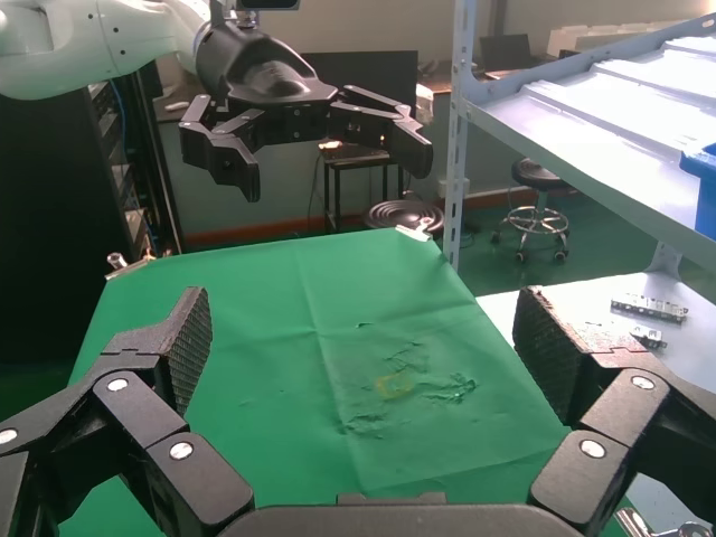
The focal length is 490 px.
How far from the camera would you say pixel x=8, y=184 is?
(A) 0.7 m
(B) 1.5 m
Answer:
(B) 1.5 m
distance camera pixel x=20, y=286
(A) 1.6 m
(B) 11.1 m
(C) 3.1 m
(D) 5.9 m
Answer:
(A) 1.6 m
Work out how far pixel x=282, y=434 is from the camera's viewpoint.
(A) 0.5 m
(B) 0.3 m
Answer:
(A) 0.5 m
Of pixel x=536, y=28 and pixel x=363, y=356, which one is farther from the camera?
(A) pixel x=363, y=356
(B) pixel x=536, y=28
Answer:
(B) pixel x=536, y=28
Tell me the distance from the viewpoint to pixel x=376, y=57.
(A) 2.5 m
(B) 1.3 m
(C) 0.3 m
(D) 0.6 m
Answer:
(A) 2.5 m
Is pixel x=131, y=316 at less than 0.45 m from the camera?
(A) No
(B) Yes
Answer:
(A) No
